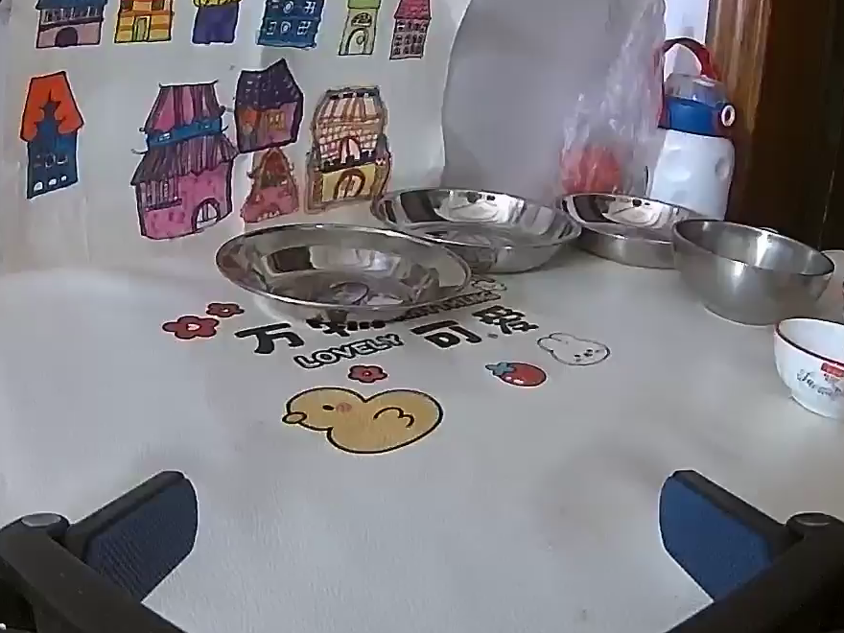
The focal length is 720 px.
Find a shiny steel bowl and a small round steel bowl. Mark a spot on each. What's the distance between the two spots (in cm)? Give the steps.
Shiny steel bowl: pixel (337, 273), depth ≈ 48.1 cm
Small round steel bowl: pixel (747, 273), depth ≈ 45.5 cm
Gap across the image ≈ 27.9 cm
Depth gap = 48.1 - 45.5 = 2.6 cm
Total distance = √(gap across the image² + depth gap²) = √(27.9² + 2.6²) = 28.0 cm
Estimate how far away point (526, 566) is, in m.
0.241
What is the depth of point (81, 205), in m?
0.451
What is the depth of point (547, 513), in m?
0.271
